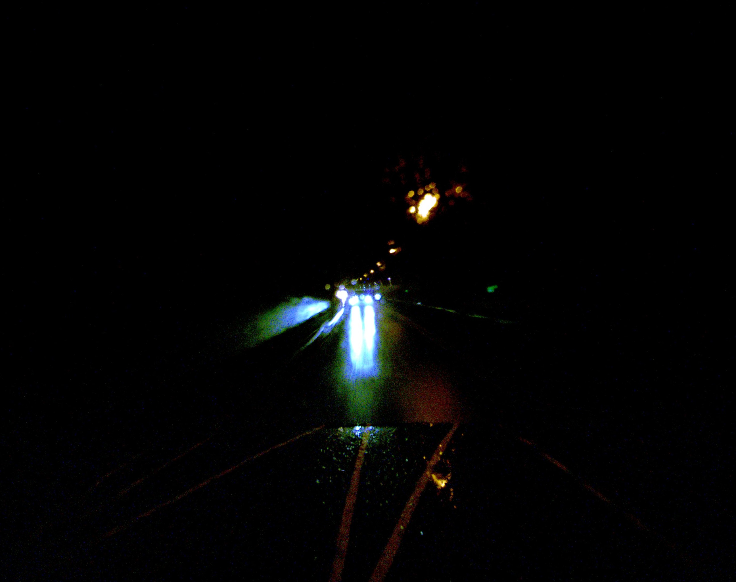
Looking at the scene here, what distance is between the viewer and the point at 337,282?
3605cm

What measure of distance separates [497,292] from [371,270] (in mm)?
29226

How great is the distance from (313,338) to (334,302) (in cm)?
1924

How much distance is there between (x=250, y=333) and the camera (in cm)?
677

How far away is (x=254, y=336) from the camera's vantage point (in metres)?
7.01

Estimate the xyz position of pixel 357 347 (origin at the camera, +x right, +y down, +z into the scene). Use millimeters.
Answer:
(-356, 1617, 7800)

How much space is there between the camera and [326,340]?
901cm

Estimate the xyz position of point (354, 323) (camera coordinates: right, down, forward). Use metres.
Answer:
(-0.77, 1.54, 13.46)

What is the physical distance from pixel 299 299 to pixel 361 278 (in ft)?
189

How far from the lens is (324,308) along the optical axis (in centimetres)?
1933

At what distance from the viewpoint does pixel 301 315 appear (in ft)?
40.3

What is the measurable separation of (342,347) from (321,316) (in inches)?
351

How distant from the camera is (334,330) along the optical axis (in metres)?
11.4

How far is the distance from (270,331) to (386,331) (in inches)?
173

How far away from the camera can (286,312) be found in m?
10.1

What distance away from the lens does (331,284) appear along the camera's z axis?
89.9 feet

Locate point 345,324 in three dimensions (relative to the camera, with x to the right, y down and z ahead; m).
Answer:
(-1.19, 1.56, 13.13)
